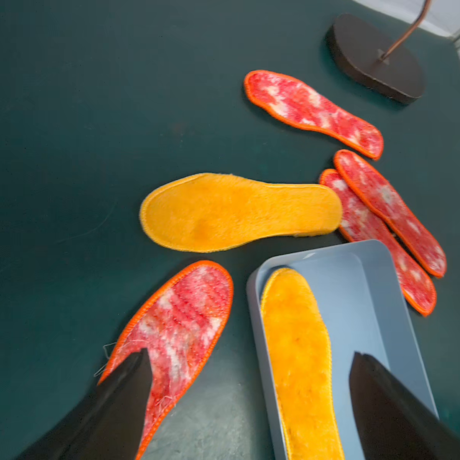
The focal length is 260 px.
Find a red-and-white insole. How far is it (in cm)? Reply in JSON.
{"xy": [295, 104], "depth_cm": 35.7}
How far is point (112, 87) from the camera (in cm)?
26.6
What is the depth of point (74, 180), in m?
0.230
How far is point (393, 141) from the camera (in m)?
0.439
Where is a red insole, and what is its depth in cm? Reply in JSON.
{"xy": [178, 324], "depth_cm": 22.9}
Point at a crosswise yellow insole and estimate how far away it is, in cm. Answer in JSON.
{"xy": [298, 340], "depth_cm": 26.6}
